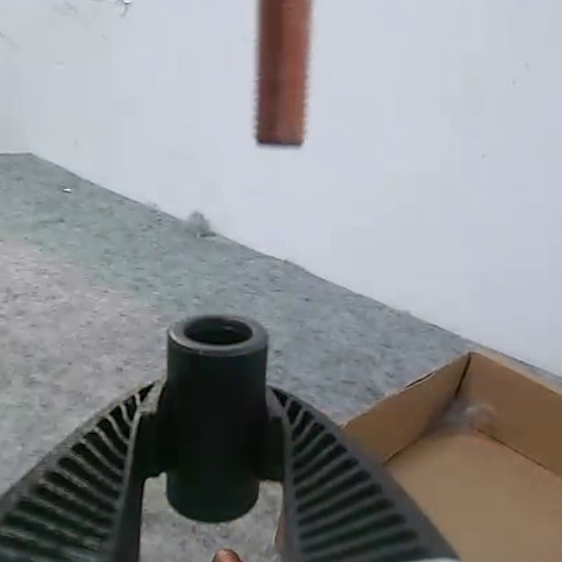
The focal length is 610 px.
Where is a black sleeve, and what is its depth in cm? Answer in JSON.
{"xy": [214, 412], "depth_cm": 11.0}
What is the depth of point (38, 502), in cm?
8.6
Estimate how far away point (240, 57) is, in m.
0.514
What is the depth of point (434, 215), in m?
0.459
